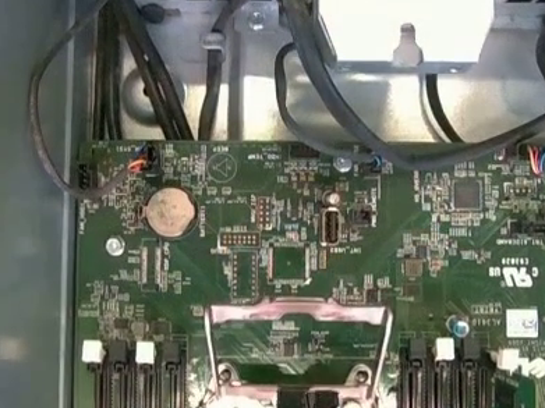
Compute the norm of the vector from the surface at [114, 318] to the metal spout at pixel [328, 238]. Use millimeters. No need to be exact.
No metal spout visible.
Where along the depth axis is the cpu cover at pixel [250, 309], counting from the camera (millimeters)? No need to be exact.
228
For this image, determine the depth of the surface at [448, 121]. Use millimeters. No need to be exact.
233
